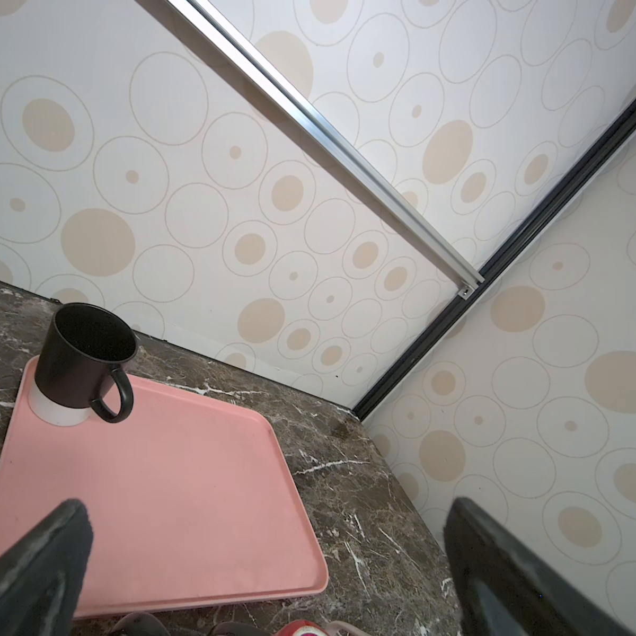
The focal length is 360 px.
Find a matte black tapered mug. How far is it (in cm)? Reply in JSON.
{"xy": [90, 343], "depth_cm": 41.2}
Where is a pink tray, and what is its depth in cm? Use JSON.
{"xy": [182, 482], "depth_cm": 42.7}
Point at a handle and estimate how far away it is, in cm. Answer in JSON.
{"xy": [118, 374], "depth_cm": 36.3}
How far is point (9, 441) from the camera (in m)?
0.34
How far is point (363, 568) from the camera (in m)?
0.51
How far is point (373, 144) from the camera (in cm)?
60.3
